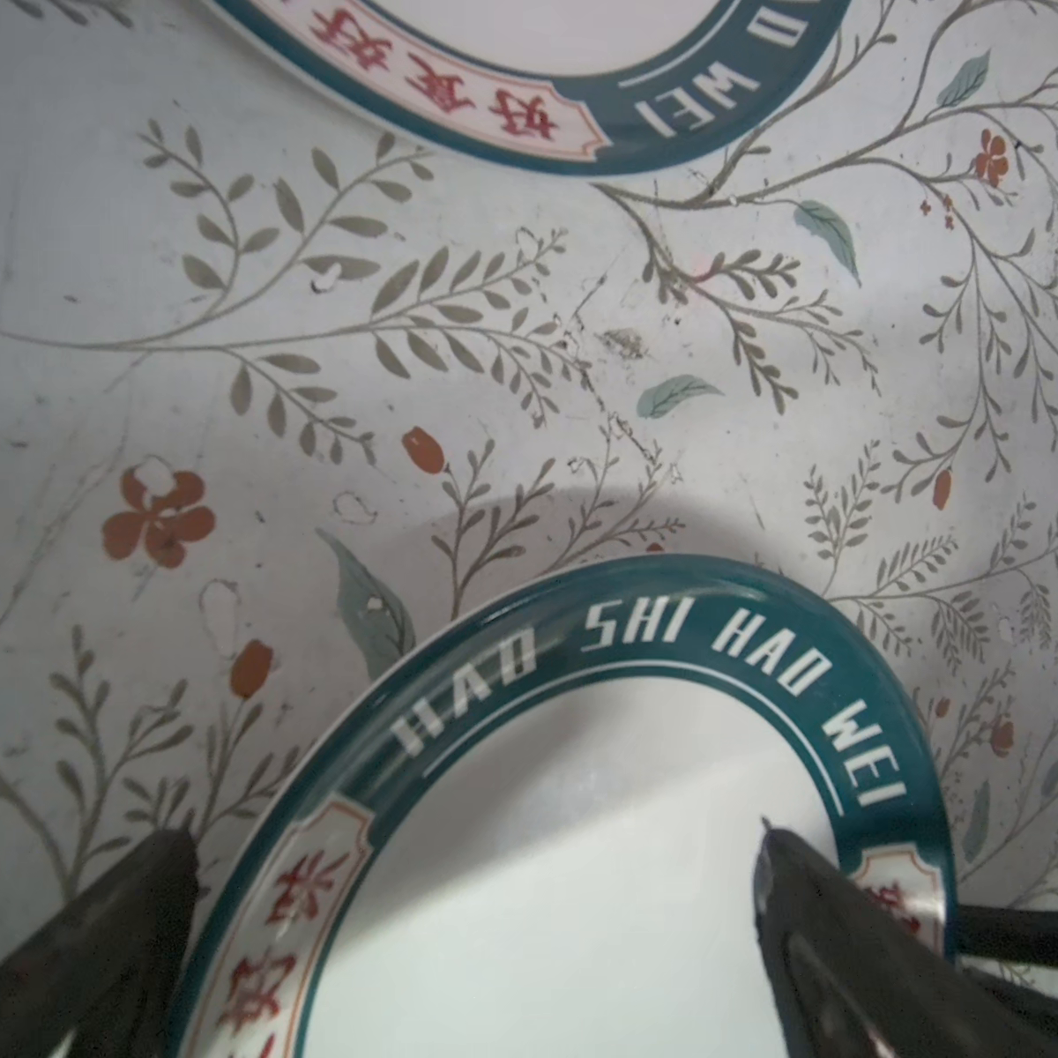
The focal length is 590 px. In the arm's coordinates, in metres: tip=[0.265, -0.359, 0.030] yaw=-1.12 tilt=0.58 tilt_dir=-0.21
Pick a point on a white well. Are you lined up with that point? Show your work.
White well: pixel (474, 838)
Where the gripper would land: (446, 805)
Error right in the image ≈ 0.006 m
Error up in the image ≈ -0.008 m
Image right, in the arm's axes = (cos(yaw), sin(yaw)) = (cos(-1.12), sin(-1.12)) = (0.436, -0.900)
Image up, in the arm's axes = (-sin(yaw), cos(yaw)) = (0.900, 0.436)
Move = error right × image right + error up × image up = 0.006 × (0.436, -0.900) + (-0.008) × (0.900, 0.436) = (-0.005, -0.009) m
New position = tip + move = (0.265, -0.359) + (-0.005, -0.009) = (0.260, -0.368) m
Length of the move = √((-0.005)² + (-0.009)²) = 0.010 m
Lined up (within 0.02 m)? 0.010 < 0.02, so yes
